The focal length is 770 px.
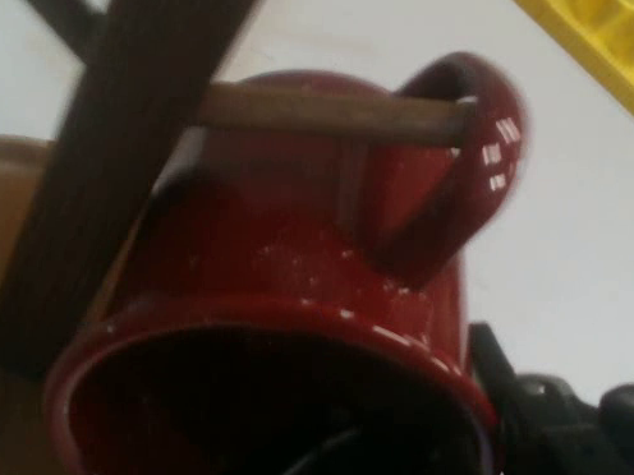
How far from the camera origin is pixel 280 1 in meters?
0.435

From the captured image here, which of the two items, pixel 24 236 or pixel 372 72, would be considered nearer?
pixel 24 236

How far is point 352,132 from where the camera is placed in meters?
0.155

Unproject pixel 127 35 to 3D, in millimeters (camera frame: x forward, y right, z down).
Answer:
(147, -36, -38)

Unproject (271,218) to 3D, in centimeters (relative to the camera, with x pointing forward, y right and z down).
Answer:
(13.8, -0.8, -0.3)

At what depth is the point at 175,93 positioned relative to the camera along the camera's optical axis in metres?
0.157

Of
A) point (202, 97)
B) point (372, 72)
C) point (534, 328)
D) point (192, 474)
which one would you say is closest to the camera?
point (202, 97)

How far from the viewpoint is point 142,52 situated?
0.149 metres

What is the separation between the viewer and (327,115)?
15.6 cm

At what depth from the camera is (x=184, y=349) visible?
194 mm

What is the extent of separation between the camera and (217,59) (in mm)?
150

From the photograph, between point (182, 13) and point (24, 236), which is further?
point (24, 236)

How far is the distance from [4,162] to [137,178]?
0.409 feet

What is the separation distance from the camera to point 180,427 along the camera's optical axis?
0.618ft

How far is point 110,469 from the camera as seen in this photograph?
16.9cm

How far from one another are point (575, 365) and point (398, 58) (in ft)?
0.668

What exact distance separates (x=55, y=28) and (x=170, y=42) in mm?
25

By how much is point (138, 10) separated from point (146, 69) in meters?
0.014

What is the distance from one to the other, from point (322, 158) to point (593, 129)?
1.406 ft

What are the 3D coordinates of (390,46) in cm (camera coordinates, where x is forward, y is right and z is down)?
(46.6, 4.4, -11.5)

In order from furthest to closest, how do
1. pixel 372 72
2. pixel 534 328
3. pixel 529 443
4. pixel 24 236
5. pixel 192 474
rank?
pixel 372 72
pixel 534 328
pixel 24 236
pixel 192 474
pixel 529 443

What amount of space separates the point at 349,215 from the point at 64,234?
90mm

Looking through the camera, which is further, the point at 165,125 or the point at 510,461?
the point at 165,125
